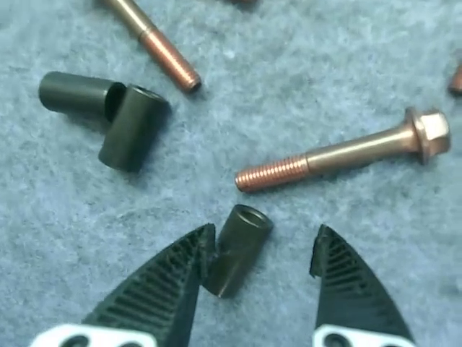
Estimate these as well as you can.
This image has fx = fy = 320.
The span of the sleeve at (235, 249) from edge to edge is 1.6 centimetres.
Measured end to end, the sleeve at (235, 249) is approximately 3.7 centimetres.
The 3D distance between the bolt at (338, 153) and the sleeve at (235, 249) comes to 5.2 centimetres.
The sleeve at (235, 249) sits 12.3 centimetres from the camera.
